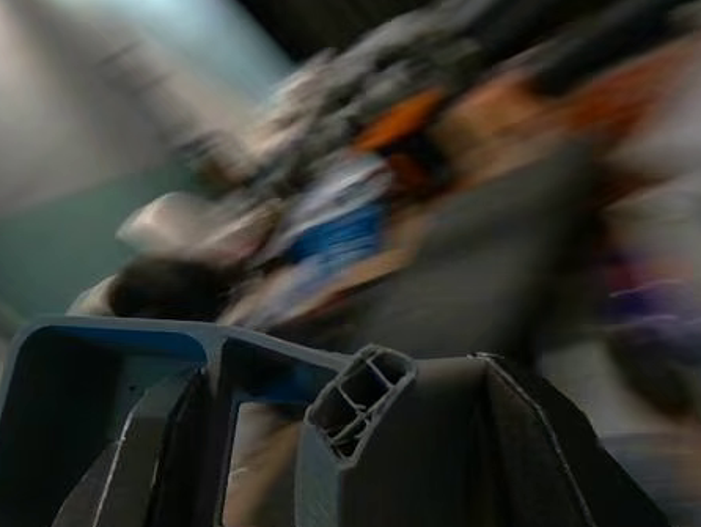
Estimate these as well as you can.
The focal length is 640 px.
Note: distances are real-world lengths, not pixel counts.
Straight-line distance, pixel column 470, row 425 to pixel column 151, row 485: 50 mm.
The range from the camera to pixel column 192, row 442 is 87 mm.
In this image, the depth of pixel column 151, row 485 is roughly 72 mm.
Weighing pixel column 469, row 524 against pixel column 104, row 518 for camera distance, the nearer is pixel column 104, row 518.
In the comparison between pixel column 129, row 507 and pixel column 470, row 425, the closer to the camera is pixel column 129, row 507.
